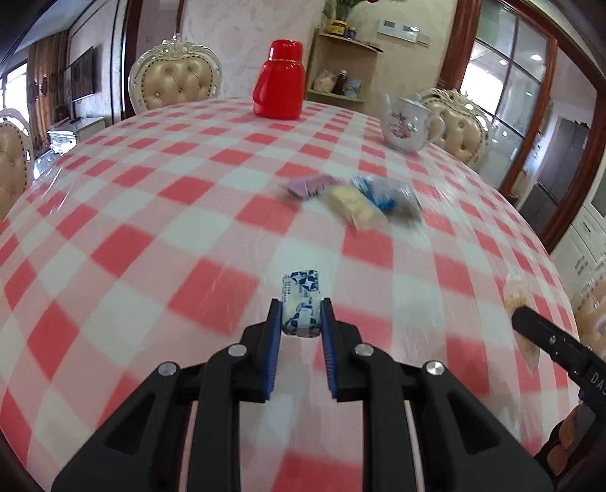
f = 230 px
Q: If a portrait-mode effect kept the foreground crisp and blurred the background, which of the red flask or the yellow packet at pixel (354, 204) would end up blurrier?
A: the red flask
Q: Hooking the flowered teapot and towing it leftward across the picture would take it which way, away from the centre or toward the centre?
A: toward the centre
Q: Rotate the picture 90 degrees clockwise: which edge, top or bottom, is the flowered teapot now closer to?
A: bottom
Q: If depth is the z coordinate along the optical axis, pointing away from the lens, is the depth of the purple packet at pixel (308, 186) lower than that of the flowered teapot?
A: yes
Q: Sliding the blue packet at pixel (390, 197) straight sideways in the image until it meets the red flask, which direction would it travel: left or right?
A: left
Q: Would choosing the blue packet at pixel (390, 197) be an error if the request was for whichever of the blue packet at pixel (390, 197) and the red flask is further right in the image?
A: no
